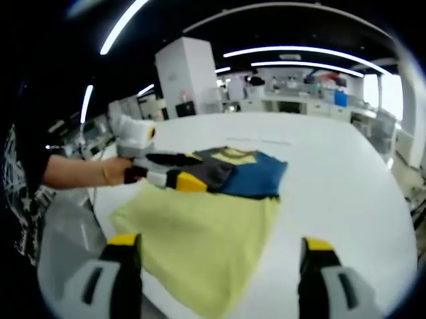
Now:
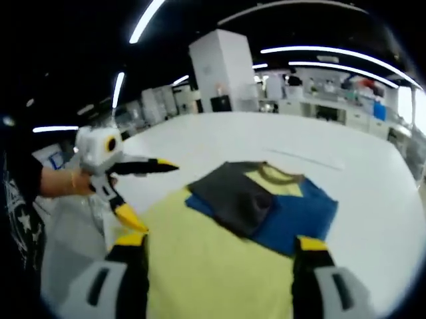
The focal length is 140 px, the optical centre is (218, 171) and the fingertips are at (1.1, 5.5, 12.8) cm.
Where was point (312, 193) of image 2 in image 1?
[264, 159]
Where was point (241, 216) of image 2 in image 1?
[210, 180]
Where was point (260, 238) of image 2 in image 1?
[226, 189]
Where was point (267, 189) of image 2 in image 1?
[229, 162]
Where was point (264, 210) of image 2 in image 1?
[227, 172]
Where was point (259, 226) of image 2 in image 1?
[225, 182]
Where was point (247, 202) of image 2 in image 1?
[214, 171]
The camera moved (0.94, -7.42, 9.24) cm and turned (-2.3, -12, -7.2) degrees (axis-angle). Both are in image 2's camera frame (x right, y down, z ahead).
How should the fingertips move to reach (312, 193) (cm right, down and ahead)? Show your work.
Same point in image 1: (264, 159)
Lens distortion: too large to triangulate
Estimated depth ≈ 25.6 cm
Right of the camera ≈ 20.7 cm
Down from the camera ≈ 4.7 cm
Offset = (right, down, depth) − fingertips = (20.7, 4.7, 25.6) − (1.1, 5.5, 12.8) = (19.6, -0.8, 12.8) cm
Between the fingers? no
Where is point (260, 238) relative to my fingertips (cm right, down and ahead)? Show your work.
Same point in image 1: (226, 189)
Lens distortion: too large to triangulate
Estimated depth ≈ 20.4 cm
Right of the camera ≈ 6.9 cm
Down from the camera ≈ 10.9 cm
Offset = (right, down, depth) − fingertips = (6.9, 10.9, 20.4) − (1.1, 5.5, 12.8) = (5.8, 5.4, 7.6) cm
Between the fingers? no
